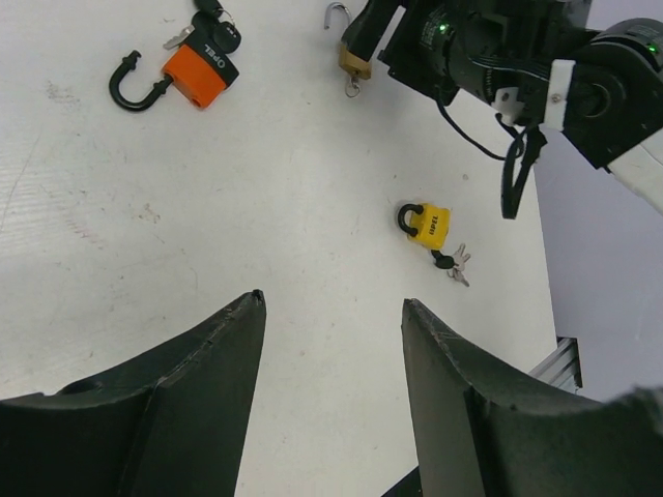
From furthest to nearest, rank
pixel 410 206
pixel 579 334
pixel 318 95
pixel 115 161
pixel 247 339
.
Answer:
pixel 579 334, pixel 410 206, pixel 318 95, pixel 115 161, pixel 247 339

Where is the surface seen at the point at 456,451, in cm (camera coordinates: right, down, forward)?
(2.0, 3.3, 7.0)

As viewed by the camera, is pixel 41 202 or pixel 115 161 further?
pixel 115 161

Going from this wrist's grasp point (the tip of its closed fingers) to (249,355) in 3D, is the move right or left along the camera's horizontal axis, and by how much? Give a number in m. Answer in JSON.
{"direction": "left", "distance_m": 0.023}

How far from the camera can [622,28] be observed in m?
0.252

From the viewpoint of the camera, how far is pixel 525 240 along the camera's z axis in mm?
675

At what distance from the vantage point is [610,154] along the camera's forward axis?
257 millimetres

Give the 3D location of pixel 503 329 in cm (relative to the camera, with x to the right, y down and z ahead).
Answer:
(24.9, 11.7, 63.5)

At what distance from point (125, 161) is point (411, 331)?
0.286 metres

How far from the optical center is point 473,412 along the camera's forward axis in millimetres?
61

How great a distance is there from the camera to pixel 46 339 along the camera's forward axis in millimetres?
302

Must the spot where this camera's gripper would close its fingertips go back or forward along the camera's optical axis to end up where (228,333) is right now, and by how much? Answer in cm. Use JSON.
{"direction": "back", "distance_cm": 4.2}

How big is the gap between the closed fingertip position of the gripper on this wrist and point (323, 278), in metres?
0.292

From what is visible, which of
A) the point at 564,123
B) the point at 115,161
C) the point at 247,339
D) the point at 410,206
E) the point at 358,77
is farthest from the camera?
the point at 410,206

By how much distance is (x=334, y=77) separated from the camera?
17.80 inches

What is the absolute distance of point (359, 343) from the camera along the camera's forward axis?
470 mm

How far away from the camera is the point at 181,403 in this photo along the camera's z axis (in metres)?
0.080

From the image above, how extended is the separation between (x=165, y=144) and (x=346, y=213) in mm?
186

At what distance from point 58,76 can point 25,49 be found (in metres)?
0.022

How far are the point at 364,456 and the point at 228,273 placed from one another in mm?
252

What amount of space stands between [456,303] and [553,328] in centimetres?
27.0

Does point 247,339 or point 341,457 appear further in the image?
point 341,457

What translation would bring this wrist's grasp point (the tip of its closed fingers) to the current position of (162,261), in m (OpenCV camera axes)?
(-0.129, -0.009, 0.198)

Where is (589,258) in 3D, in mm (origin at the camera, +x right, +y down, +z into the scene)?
(420, 16, 708)

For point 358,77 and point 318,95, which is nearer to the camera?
point 318,95

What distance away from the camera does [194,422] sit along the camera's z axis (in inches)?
3.35

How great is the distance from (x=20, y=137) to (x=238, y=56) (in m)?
0.180
